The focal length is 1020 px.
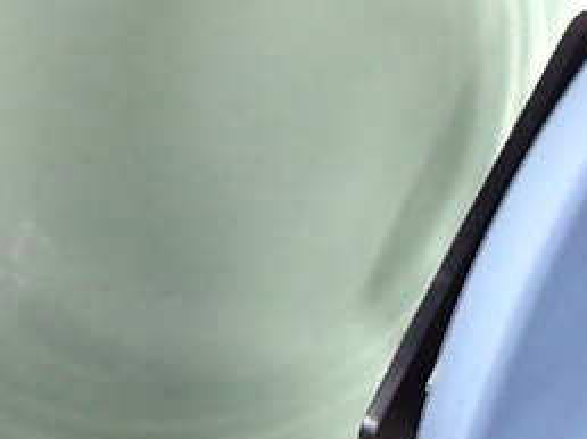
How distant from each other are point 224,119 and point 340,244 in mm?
46

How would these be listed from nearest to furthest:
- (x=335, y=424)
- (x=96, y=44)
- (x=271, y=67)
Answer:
(x=96, y=44) < (x=271, y=67) < (x=335, y=424)

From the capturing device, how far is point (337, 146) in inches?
9.76

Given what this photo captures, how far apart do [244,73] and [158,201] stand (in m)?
0.03

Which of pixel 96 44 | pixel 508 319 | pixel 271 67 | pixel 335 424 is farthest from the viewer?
pixel 335 424

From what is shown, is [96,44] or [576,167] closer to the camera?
[576,167]

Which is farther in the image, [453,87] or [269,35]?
[453,87]

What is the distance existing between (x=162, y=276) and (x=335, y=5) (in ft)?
0.24

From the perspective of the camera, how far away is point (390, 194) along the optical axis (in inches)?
10.19

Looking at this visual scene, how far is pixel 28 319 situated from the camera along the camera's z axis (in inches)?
8.71

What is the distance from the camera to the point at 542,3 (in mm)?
247

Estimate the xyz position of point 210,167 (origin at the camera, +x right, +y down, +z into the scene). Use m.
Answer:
(-0.018, -0.012, 0.234)

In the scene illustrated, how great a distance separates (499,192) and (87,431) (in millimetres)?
103

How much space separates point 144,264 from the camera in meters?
0.23

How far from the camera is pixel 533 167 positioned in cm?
11.9

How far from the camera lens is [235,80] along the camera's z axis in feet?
0.76

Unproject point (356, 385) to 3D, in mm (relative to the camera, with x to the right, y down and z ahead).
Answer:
(16, 42, 259)

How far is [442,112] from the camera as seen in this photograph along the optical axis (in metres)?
0.26

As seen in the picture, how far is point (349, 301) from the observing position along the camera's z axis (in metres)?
0.26

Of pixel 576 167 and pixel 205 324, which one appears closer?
pixel 576 167

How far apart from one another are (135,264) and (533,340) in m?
0.11

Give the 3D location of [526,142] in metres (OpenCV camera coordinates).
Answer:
(0.050, -0.017, 0.218)

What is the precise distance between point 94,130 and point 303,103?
49 millimetres
